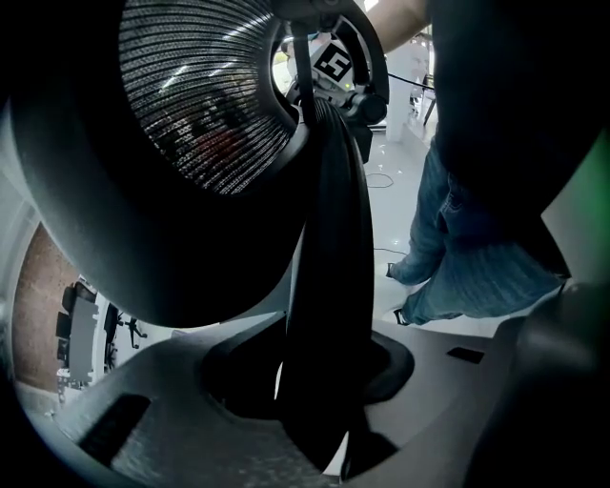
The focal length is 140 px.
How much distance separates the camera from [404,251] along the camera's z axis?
962 mm

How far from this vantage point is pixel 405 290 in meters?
0.81

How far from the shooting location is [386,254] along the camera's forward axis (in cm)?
98.8

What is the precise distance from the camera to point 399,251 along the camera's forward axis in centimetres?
97.6

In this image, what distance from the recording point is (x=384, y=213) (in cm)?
115.5

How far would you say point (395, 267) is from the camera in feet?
2.86

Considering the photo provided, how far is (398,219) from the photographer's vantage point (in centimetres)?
109.0

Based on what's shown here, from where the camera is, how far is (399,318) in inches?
28.51
